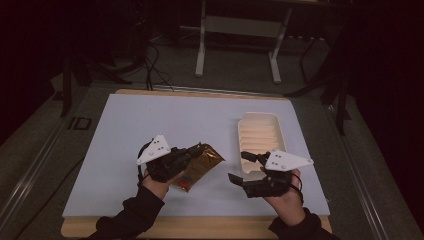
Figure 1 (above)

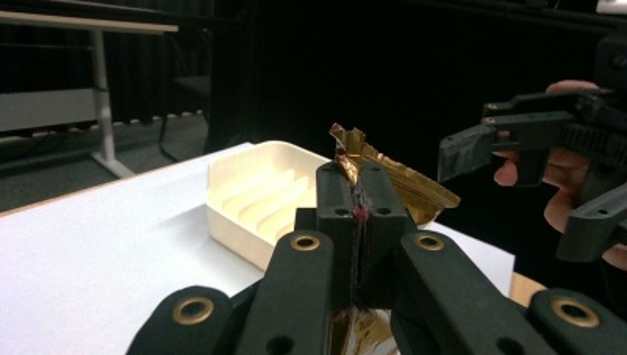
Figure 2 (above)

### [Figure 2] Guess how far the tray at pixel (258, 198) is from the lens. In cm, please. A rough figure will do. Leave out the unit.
39

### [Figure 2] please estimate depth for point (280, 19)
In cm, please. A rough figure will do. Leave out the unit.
111

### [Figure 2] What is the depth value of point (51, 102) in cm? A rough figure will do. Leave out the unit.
141

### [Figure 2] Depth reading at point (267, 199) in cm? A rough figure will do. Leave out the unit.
38

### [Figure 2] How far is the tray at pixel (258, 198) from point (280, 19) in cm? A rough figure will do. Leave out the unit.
91

